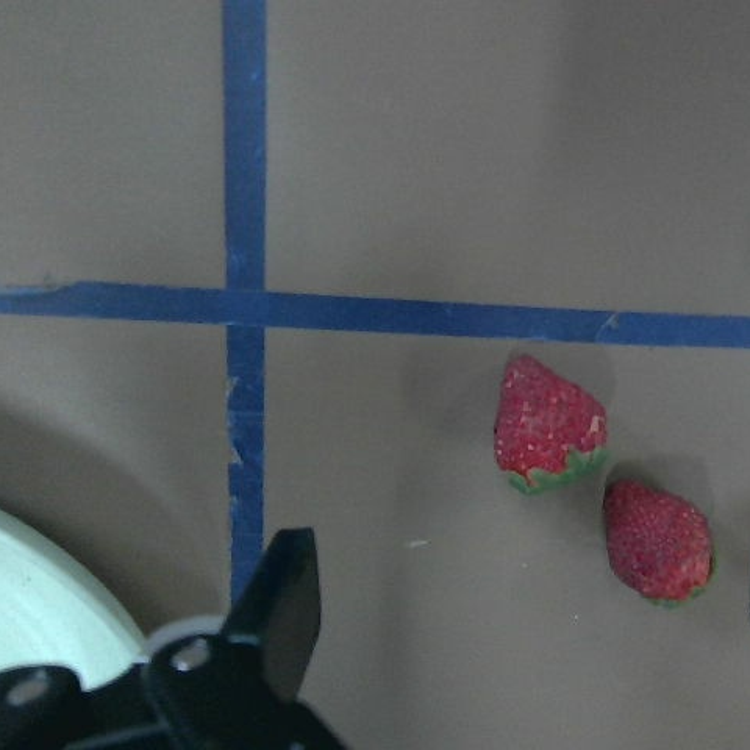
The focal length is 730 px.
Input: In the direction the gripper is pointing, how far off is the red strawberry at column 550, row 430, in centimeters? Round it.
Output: 3 centimeters.
